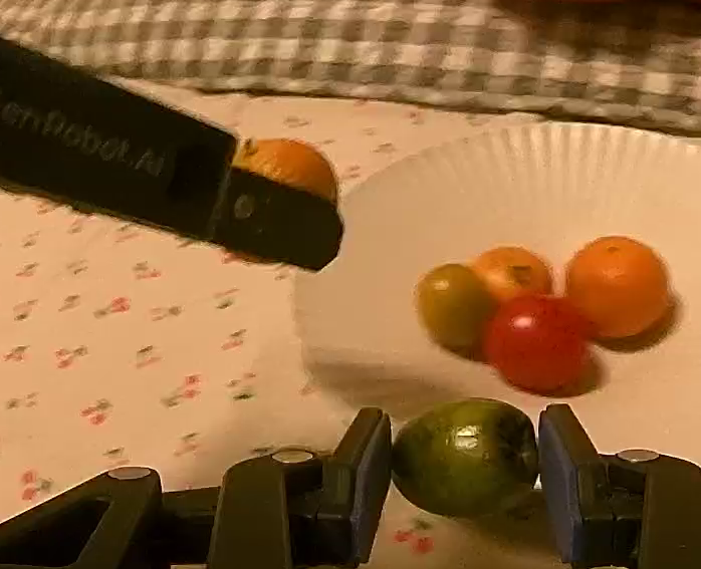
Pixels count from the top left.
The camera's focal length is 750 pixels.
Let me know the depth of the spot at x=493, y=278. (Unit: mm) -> 289 mm
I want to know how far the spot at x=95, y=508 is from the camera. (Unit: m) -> 0.088 m
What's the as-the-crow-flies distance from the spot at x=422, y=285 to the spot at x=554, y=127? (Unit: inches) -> 4.9 in
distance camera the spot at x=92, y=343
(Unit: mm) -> 344 mm
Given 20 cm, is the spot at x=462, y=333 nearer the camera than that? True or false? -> False
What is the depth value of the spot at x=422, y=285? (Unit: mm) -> 284 mm
